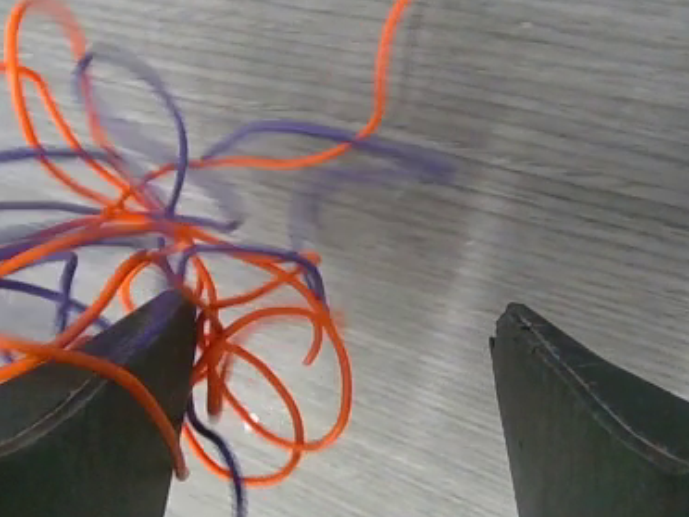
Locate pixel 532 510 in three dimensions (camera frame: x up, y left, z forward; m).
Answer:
(-0.041, -0.031, 0.119)

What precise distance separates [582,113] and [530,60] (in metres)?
0.02

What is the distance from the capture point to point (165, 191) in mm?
212

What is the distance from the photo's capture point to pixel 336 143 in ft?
0.60

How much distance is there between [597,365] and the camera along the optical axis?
0.350 feet

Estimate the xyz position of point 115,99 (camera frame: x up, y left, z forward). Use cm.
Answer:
(4.7, 6.8, 21.3)

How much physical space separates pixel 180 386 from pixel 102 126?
108 millimetres

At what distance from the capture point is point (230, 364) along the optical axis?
21.4 cm

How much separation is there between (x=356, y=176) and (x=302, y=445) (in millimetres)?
79

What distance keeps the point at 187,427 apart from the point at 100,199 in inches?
2.96

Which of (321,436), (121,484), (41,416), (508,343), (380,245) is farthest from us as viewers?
(321,436)

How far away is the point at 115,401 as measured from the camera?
4.09 inches

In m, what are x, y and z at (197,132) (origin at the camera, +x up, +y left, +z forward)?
(0.035, 0.041, 0.203)

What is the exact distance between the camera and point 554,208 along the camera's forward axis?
163 mm

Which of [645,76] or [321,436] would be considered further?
[321,436]

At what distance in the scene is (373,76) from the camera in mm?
176

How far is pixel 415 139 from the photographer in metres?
0.17

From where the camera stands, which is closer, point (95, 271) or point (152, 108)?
point (152, 108)

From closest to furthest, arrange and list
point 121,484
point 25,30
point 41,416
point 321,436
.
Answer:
1. point 41,416
2. point 121,484
3. point 321,436
4. point 25,30

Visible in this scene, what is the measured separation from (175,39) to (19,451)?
149 millimetres

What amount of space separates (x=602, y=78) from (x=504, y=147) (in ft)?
0.09

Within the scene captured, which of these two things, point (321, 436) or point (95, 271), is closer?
point (321, 436)

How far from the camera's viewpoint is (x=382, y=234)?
18.3 centimetres
